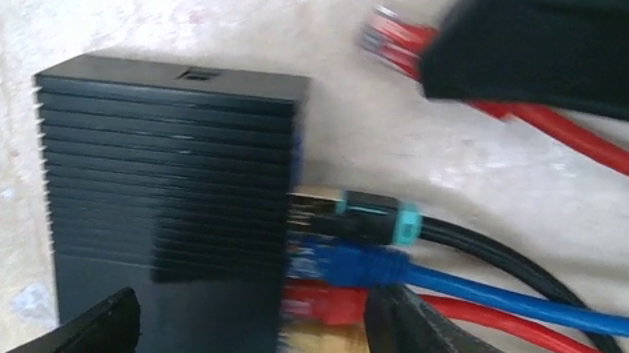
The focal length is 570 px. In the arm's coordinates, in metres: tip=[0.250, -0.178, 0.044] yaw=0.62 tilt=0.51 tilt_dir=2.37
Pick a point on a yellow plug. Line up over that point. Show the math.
Yellow plug: at (325, 347)
Spot straight below the gripper: (266, 280)
Gap right in the picture ~ 0.017 m
Gap up in the picture ~ -0.027 m
Picture right, in the arm's axes = (cos(yaw), sin(yaw)) = (cos(0.62), sin(0.62)) = (0.814, 0.581)
Picture up, in the arm's axes = (-sin(yaw), cos(yaw)) = (-0.581, 0.814)
Move = gap right * picture right + gap up * picture up = 0.017 * (0.814, 0.581) + (-0.027) * (-0.581, 0.814) = (0.030, -0.012) m
Goal = tip + move = (0.250, -0.178) + (0.030, -0.012) = (0.280, -0.190) m
Distance to move = sqrt(0.030**2 + (-0.012)**2) = 0.032 m
Already lined up (within 0.02 m)? 0.032 >= 0.02, so no
